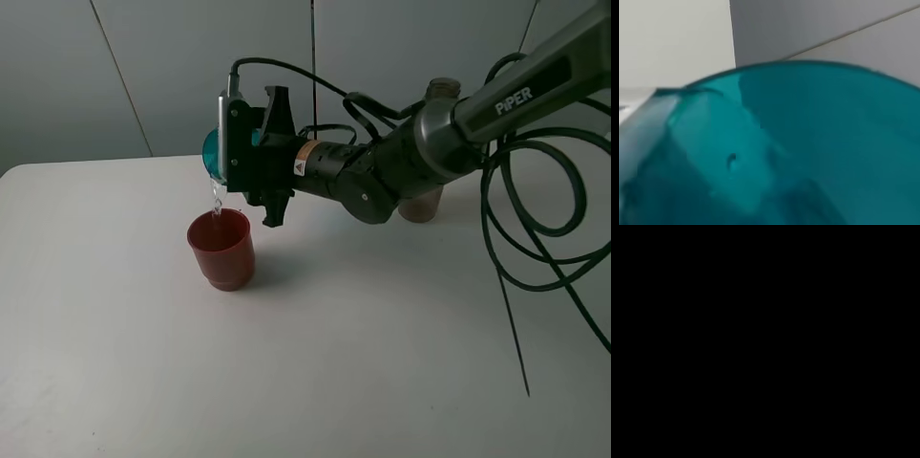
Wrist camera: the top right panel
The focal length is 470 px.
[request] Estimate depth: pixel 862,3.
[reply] roughly 0.490 meters
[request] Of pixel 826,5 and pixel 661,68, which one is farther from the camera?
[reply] pixel 826,5
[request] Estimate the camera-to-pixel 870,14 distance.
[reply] roughly 0.484 meters
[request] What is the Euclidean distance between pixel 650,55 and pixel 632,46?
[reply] roughly 0.016 meters
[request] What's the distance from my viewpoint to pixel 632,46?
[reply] roughly 0.309 meters
